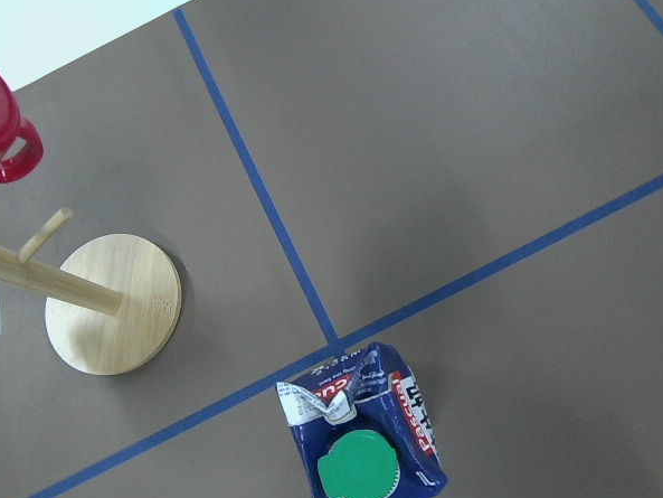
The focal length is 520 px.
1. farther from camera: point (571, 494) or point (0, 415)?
Point (0, 415)
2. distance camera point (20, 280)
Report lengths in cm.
Roughly 34.9 centimeters
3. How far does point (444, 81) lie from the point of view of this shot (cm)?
Roughly 49.8 centimeters
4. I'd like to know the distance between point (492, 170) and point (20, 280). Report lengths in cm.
Roughly 38.4 centimeters
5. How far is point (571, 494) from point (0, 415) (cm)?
Roughly 48.9 centimeters
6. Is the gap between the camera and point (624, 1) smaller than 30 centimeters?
Nope
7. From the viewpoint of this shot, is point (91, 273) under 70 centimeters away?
Yep
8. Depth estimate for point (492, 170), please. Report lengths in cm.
Roughly 46.7 centimeters
